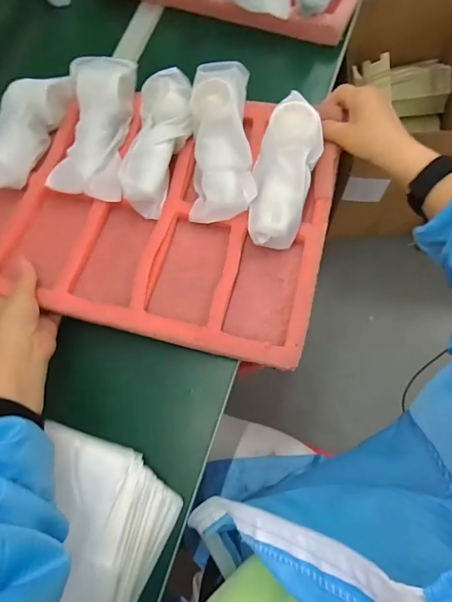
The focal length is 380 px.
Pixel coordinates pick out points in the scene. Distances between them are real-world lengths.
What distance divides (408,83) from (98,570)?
1.131m

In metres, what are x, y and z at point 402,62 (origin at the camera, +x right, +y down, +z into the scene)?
(0.456, -0.618, 0.989)

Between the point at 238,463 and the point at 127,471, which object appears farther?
the point at 238,463

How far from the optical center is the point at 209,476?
55.6cm

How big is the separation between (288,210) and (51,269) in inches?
11.17

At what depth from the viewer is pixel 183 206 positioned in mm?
484

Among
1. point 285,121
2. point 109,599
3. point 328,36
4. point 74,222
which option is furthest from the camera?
point 328,36

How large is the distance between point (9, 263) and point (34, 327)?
0.107m

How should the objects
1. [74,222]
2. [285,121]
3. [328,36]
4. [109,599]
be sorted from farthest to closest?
[328,36] → [74,222] → [285,121] → [109,599]

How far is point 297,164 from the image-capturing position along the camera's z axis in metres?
0.432

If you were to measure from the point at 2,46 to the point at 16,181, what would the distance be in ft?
1.523

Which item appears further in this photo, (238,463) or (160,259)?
(238,463)

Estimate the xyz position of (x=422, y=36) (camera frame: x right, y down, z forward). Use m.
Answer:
(0.482, -0.648, 0.938)

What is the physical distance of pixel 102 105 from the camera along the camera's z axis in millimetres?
486

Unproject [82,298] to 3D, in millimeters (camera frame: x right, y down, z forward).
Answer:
(-164, -3, 437)

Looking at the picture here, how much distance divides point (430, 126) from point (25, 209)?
100.5 cm

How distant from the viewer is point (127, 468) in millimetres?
387

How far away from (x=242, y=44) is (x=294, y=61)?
92 mm

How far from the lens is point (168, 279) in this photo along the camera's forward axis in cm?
46.5

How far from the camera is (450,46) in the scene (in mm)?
924

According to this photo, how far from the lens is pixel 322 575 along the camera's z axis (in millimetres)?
200

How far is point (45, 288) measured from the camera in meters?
0.434

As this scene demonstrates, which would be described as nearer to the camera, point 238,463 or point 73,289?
point 73,289
